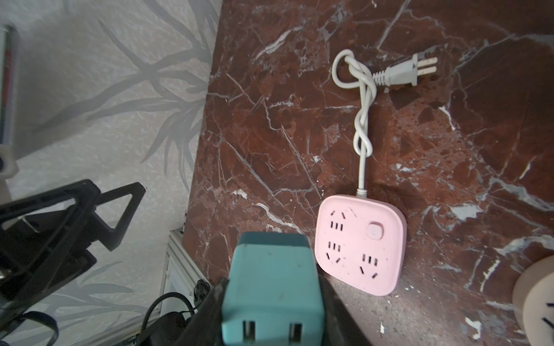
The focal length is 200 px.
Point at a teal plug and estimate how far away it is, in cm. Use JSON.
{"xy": [272, 309], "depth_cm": 7.3}
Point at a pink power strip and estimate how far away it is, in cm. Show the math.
Pixel: (360, 228)
Endpoints: (352, 285), (367, 199)
Size in pixels = √((367 − 352)² + (285 − 199)²) = 87 px
True size ≈ 9.9 cm
Depth = focal length × true size / size in pixels = 200 × 9.9 / 87 = 22.8 cm
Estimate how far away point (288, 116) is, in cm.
34.3
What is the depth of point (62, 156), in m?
0.433
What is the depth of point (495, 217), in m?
0.180
